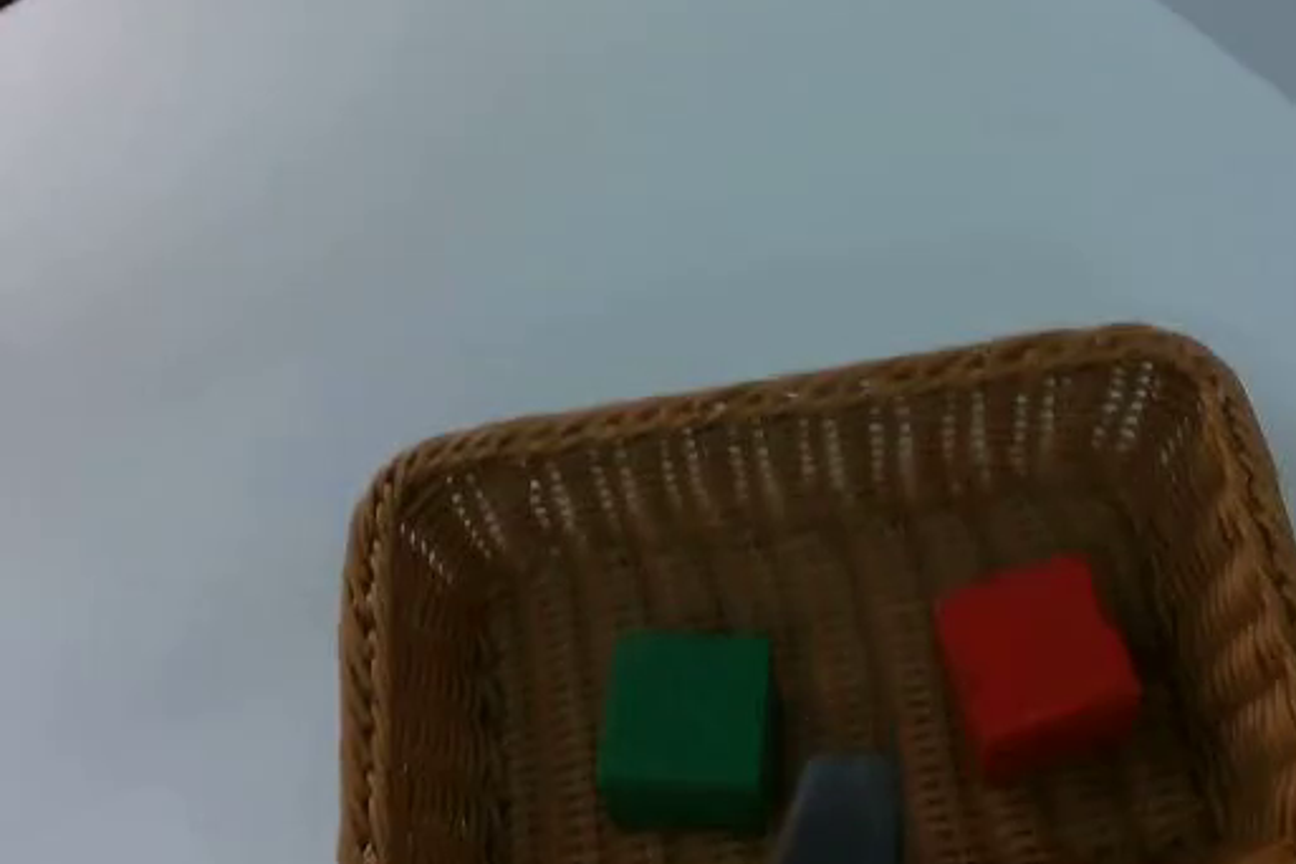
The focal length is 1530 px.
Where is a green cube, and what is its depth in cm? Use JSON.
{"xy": [688, 726], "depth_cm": 45.5}
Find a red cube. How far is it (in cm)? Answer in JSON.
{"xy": [1042, 673], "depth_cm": 45.8}
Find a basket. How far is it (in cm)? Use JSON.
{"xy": [804, 511], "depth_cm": 53.7}
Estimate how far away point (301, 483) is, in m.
0.578
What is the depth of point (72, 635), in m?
0.555
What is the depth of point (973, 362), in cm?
50.5
